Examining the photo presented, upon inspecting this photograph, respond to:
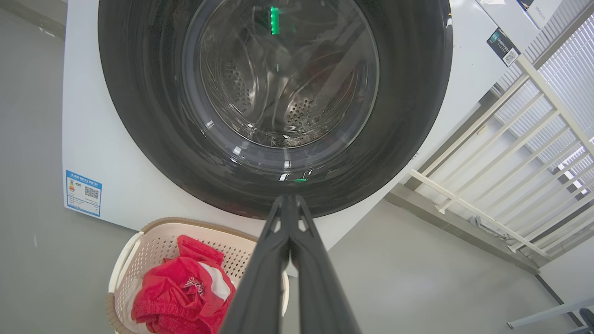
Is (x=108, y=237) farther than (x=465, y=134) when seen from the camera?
No

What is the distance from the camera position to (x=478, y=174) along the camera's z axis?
1.726 metres

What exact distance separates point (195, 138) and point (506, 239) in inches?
112.71

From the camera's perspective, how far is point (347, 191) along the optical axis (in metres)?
0.444

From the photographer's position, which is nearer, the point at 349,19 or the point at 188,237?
the point at 349,19

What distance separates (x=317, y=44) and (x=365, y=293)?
2.742 feet

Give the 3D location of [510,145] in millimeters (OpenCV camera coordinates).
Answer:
(1519, -253, 1581)

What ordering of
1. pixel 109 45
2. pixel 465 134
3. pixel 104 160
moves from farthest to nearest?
pixel 465 134 → pixel 104 160 → pixel 109 45

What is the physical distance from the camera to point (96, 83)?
338 mm

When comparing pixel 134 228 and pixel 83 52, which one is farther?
pixel 134 228

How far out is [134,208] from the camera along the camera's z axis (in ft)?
1.610

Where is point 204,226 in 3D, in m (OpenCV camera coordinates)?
(-0.217, 0.107, 0.510)

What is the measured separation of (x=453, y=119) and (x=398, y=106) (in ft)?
0.454

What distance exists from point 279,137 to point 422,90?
25.9cm

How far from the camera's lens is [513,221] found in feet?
6.639

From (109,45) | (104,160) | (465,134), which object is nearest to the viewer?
(109,45)

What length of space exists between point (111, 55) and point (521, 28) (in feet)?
1.993

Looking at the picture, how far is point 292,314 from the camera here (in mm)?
597

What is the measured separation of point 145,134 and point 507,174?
2.325 meters

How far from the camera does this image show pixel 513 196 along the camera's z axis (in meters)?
1.862

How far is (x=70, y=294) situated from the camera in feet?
1.315

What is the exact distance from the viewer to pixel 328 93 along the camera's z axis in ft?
1.301

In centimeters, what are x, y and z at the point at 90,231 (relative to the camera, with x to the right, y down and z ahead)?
(-48.8, 11.9, 49.9)
